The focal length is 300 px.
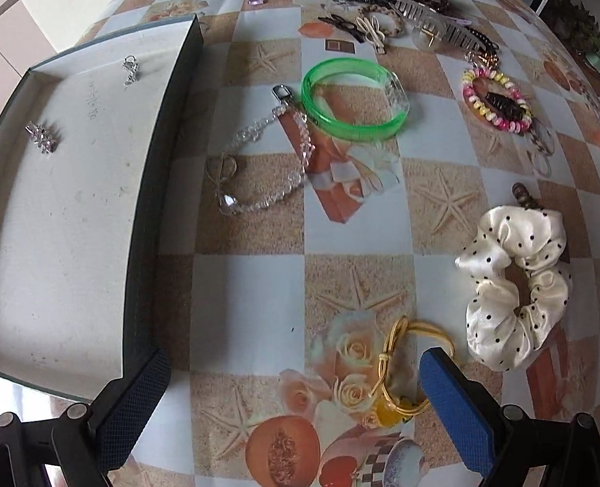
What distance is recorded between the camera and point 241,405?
14.2 cm

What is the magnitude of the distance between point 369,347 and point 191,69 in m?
0.237

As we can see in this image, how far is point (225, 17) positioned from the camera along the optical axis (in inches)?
9.34

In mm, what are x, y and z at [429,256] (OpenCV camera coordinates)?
(77, 7, 166)

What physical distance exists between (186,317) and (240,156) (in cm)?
10.5

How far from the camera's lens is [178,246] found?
0.545ft

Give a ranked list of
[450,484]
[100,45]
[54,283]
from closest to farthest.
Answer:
[450,484] < [54,283] < [100,45]

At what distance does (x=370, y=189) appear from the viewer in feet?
0.584

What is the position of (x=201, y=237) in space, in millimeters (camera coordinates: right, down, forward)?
(-58, -4, 168)

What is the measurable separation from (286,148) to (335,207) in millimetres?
51

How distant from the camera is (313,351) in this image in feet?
0.495

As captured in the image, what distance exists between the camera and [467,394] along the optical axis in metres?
0.070

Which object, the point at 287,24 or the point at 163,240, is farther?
the point at 287,24

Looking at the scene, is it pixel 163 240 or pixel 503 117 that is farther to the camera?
pixel 503 117

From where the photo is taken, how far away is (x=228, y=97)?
19.9 cm

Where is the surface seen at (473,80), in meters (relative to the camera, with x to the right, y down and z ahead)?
(0.163, -0.155, 0.214)

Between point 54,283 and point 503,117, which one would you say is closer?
point 54,283

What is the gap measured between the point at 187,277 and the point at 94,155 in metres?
0.127

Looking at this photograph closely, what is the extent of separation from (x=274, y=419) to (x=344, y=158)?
0.161 metres

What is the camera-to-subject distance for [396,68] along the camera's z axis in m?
0.213

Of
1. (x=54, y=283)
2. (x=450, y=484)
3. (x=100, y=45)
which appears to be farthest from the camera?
(x=100, y=45)

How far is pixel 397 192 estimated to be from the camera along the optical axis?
0.178m
